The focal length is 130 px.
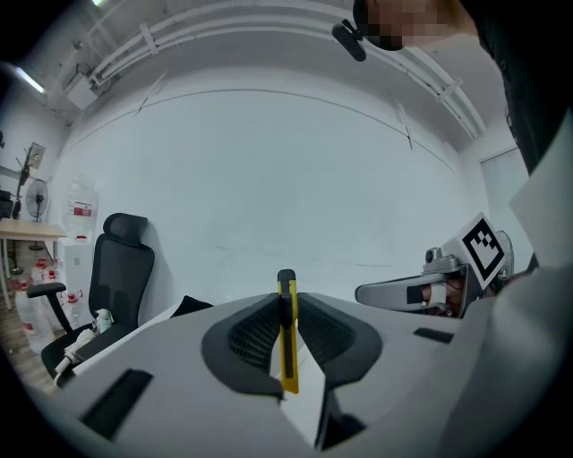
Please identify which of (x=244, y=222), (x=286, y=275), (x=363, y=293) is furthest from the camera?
(x=244, y=222)

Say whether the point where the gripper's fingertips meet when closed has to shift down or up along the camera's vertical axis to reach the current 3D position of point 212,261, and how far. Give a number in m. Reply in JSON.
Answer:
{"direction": "down", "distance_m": 0.111}

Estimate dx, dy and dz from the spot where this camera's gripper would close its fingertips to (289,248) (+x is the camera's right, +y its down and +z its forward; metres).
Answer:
(0.005, 0.043, 0.533)

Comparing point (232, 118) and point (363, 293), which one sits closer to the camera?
point (363, 293)

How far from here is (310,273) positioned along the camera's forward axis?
63.9cm

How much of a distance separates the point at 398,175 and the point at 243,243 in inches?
42.98

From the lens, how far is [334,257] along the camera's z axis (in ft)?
2.16

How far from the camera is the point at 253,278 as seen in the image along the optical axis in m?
0.61

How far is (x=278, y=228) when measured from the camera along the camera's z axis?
648 mm

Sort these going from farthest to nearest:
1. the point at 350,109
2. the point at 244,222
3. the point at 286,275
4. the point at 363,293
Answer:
the point at 350,109 > the point at 244,222 > the point at 363,293 > the point at 286,275

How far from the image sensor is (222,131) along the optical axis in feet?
2.20

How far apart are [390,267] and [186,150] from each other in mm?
1425

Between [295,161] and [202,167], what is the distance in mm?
517

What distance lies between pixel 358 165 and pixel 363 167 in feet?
0.13

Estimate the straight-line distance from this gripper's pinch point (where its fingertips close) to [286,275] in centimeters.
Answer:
1.7

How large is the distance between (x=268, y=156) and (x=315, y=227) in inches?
17.93

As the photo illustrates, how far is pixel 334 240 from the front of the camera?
2.191 feet

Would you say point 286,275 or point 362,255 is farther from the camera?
point 362,255

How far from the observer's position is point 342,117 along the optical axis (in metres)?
0.75

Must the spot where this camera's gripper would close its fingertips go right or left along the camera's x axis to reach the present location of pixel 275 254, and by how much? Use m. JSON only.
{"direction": "left", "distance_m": 0.064}

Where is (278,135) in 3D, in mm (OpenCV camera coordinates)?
(-47, -541, 696)

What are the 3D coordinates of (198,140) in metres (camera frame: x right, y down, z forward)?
(-0.541, -0.534, 0.652)

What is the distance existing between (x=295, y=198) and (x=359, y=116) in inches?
33.73

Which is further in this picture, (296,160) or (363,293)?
(296,160)

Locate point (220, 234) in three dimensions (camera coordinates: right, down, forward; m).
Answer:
(-0.323, 0.033, 0.620)

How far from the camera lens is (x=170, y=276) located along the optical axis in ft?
1.86

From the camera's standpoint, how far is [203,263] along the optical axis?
0.60 metres
